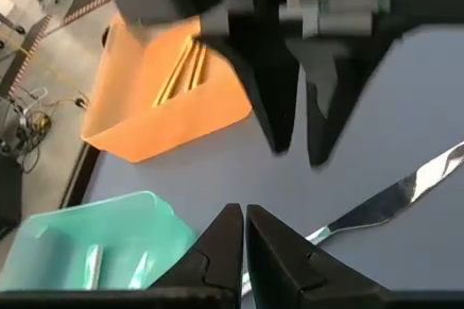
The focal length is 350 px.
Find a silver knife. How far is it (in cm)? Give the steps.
Location: (382, 207)
Edge pixels: (389, 186), (404, 210)
Span in the image = √((404 - 389)² + (210 - 186)²) = 28 px
Real span ≈ 1.8 cm
Depth = focal length × real span / span in the image = 350 × 1.8 / 28 = 22.5 cm
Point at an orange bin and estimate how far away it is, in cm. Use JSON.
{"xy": [135, 130], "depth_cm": 34.9}
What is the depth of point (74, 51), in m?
3.146
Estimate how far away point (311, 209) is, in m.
0.256
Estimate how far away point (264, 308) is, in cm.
8.1
